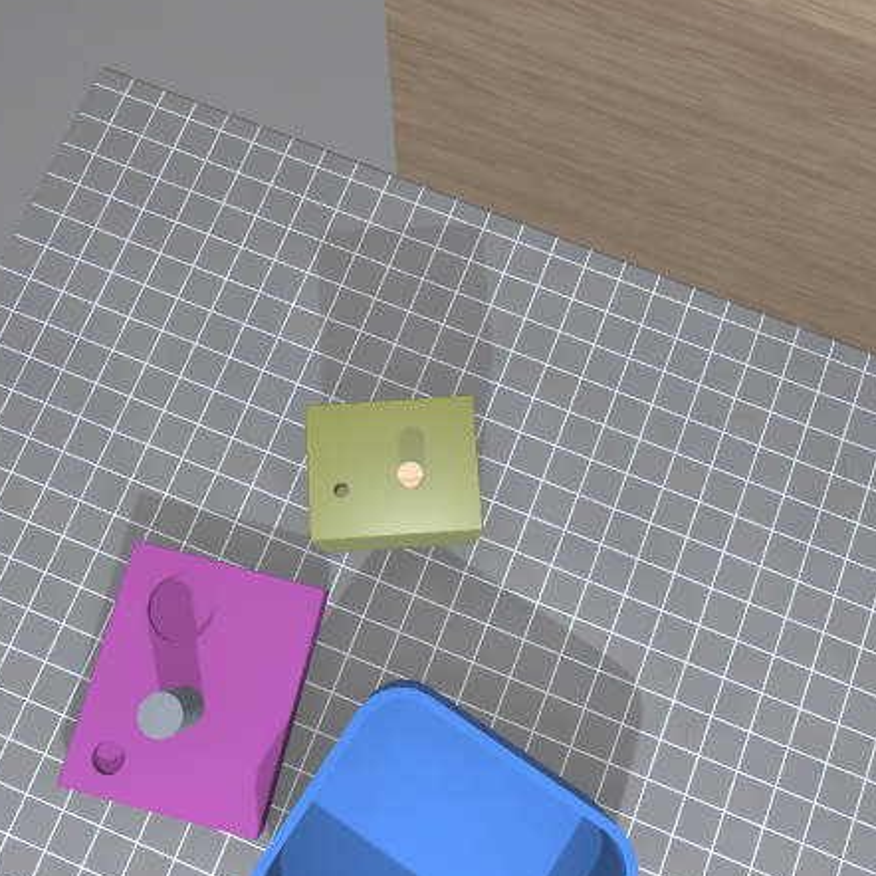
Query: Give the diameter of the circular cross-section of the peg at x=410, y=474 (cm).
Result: 1.0
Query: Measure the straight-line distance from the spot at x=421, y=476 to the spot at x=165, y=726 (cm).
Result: 14.1
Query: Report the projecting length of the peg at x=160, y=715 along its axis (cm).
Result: 3.5
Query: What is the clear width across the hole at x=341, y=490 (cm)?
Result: 0.6
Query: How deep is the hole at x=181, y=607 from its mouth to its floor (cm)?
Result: 0.4
